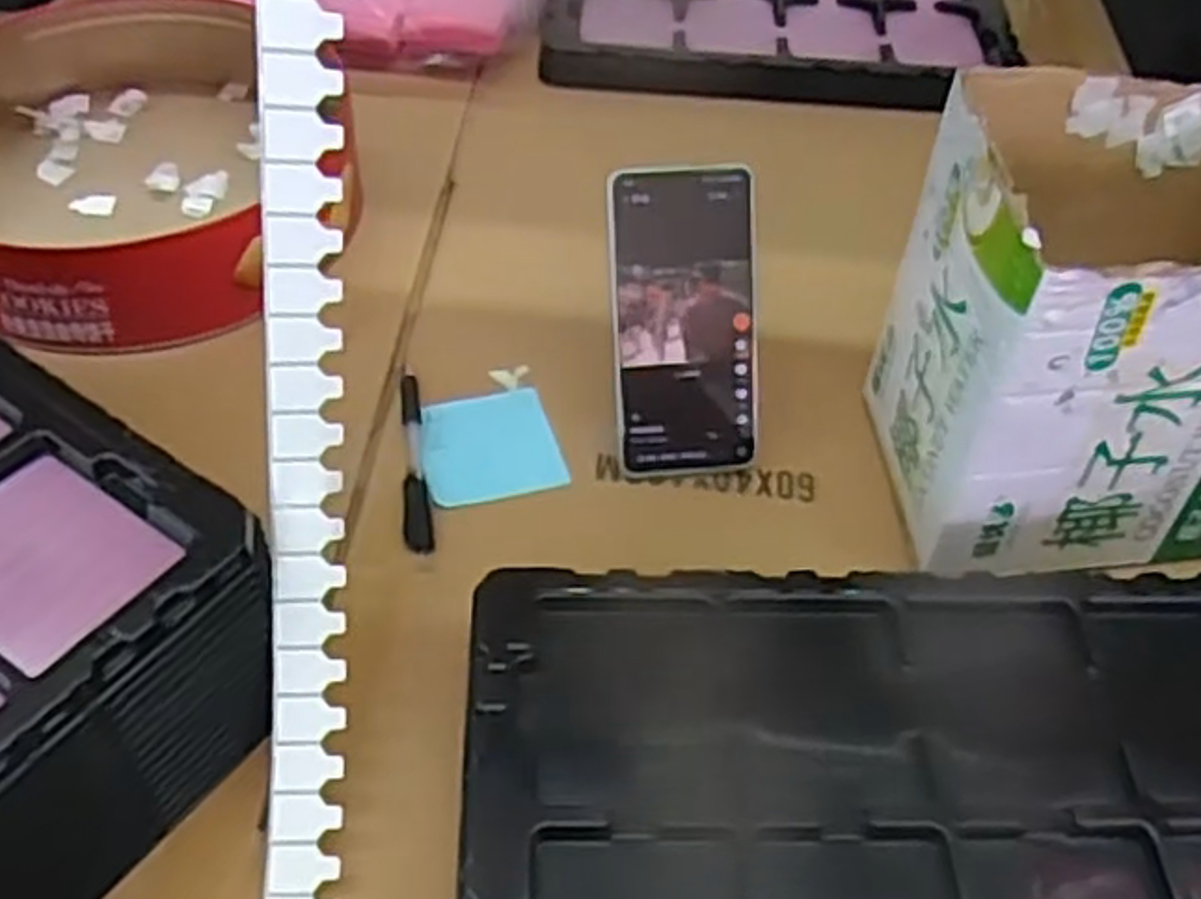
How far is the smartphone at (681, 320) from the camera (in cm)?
63.1
